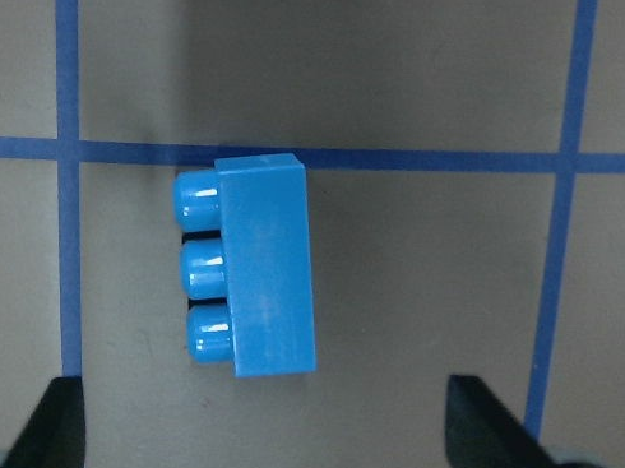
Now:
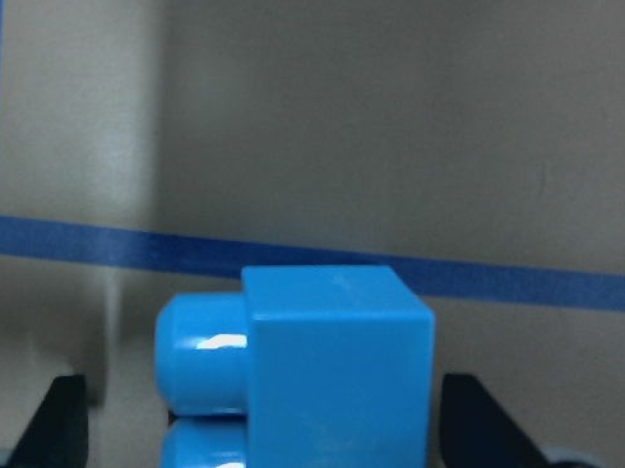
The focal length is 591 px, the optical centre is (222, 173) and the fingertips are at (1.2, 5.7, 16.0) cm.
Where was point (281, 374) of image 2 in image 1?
[234, 203]
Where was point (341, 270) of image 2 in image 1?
[266, 156]
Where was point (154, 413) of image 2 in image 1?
[175, 238]
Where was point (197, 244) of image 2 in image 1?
[193, 149]
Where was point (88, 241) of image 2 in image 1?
[134, 151]
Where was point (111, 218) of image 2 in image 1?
[146, 138]
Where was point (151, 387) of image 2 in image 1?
[173, 224]
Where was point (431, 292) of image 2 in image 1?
[317, 167]
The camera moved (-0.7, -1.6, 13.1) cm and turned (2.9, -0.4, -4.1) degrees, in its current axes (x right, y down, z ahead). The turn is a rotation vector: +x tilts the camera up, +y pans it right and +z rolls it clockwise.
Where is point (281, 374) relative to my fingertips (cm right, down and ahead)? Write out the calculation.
Match in image 1: (234, 203)
Lens distortion: small
Corrected for the turn = (234, 203) rotated by (-2.9, 0.4, 4.1) degrees = (235, 234)
Parallax in y = 234 − 374 = -140 px
Pixels from centre = 234 − 173 = 61 px
Depth = (focal length × move down − pixels from centre × move ahead) / parallax = (591 × (-1.6) − 61 × 13.1) / (-140) = (-945.6 − 799.1) / (-140) = -1744.7 / (-140) = 12.5 cm
Right of the camera = (x − centre x) × depth / focal length = (281 − 222) × 12.5 / 591 = 1.2 cm
Down from the camera = (y − centre y) × depth / focal length = (374 − 173) × 12.5 / 591 = 4.3 cm
Offset = (right, down, depth) − fingertips = (1.2, 4.3, 12.5) − (1.2, 5.7, 16.0) = (0.0, -1.4, -3.5) cm
Is that point where the fingertips would close? no
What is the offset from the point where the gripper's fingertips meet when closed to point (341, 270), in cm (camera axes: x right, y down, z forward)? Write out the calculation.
Match in image 1: (266, 156)
Lens distortion: small
Corrected for the turn = (266, 156) rotated by (-2.9, 0.4, 4.1) degrees = (270, 189)
Parallax in y = 189 − 270 = -81 px
Pixels from centre = 189 − 173 = 16 px
Depth = (focal length × move down − pixels from centre × move ahead) / parallax = (591 × (-1.6) − 16 × 13.1) / (-81) = (-945.6 − 209.6) / (-81) = -1155.2 / (-81) = 14.3 cm
Right of the camera = (x − centre x) × depth / focal length = (341 − 222) × 14.3 / 591 = 2.9 cm
Down from the camera = (y − centre y) × depth / focal length = (270 − 173) × 14.3 / 591 = 2.3 cm
Offset = (right, down, depth) − fingertips = (2.9, 2.3, 14.3) − (1.2, 5.7, 16.0) = (1.7, -3.4, -1.7) cm
Is that point where the fingertips would close? no
